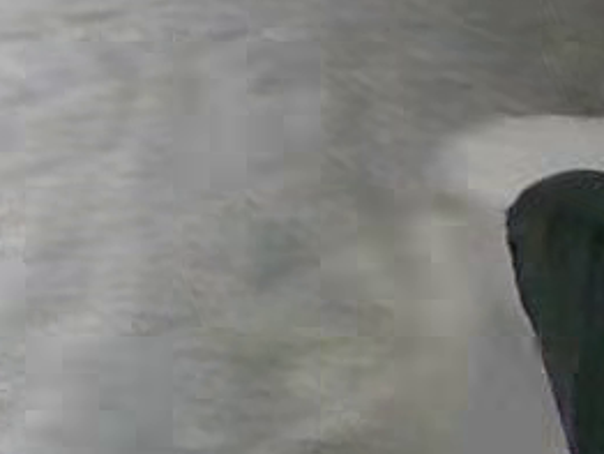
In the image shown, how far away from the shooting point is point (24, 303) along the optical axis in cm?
59.1

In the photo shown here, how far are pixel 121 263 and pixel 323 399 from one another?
6.46 inches

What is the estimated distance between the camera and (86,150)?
0.718 metres

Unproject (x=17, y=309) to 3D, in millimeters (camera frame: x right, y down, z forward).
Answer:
(-181, 53, 587)

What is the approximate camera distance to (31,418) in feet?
1.733

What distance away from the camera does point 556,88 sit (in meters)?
0.861

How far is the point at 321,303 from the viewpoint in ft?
2.064

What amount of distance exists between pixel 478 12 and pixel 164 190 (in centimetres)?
41.9

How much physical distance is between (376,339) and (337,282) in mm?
53

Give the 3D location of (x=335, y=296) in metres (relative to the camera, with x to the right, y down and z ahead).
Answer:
(0.020, 0.045, 0.636)

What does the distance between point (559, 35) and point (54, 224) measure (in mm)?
534

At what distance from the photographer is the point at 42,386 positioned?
546mm

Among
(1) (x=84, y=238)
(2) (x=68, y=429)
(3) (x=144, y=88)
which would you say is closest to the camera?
(2) (x=68, y=429)

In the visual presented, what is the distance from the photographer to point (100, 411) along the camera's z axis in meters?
0.540

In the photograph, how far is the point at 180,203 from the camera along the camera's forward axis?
2.245ft

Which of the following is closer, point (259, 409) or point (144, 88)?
point (259, 409)

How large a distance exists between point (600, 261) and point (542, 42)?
87.2 cm

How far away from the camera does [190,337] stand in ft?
1.937

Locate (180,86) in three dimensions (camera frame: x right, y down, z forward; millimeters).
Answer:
(-104, -120, 800)

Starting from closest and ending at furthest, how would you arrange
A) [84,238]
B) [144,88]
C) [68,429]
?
1. [68,429]
2. [84,238]
3. [144,88]

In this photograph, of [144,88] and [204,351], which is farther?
[144,88]

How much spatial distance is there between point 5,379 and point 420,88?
453 millimetres
